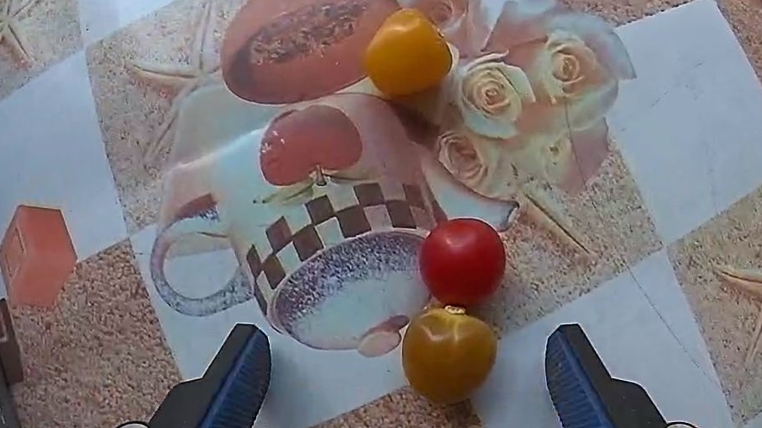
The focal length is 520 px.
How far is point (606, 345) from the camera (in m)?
0.12
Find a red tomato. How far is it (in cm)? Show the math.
Position in the image: (461, 261)
Endpoints: (462, 217), (462, 307)
Span in the image = 307 − 217 = 90 px
Actual span ≈ 2.0 cm
Depth = focal length × actual span / span in the image = 520 × 2.0 / 90 = 11.6 cm
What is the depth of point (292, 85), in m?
0.14
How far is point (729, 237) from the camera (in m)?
0.13
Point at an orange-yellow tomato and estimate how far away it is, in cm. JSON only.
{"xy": [449, 353], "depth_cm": 10.7}
